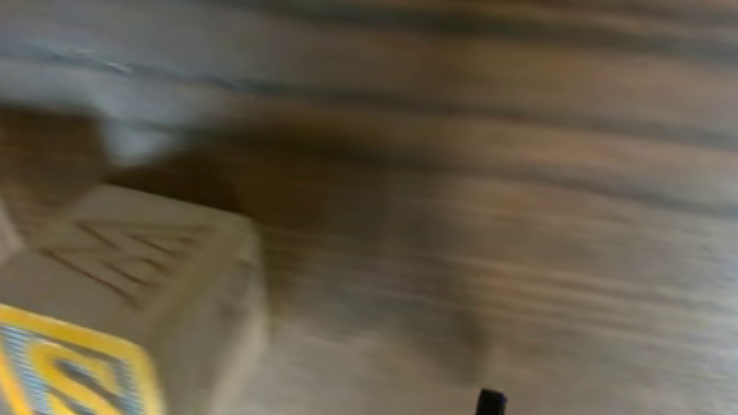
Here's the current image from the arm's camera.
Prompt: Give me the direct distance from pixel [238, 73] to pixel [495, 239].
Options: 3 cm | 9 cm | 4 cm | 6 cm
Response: 4 cm

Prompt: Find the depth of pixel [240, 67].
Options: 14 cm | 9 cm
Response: 9 cm

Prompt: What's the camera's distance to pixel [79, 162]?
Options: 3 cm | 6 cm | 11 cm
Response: 11 cm

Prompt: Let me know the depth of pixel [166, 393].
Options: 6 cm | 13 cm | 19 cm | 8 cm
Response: 8 cm

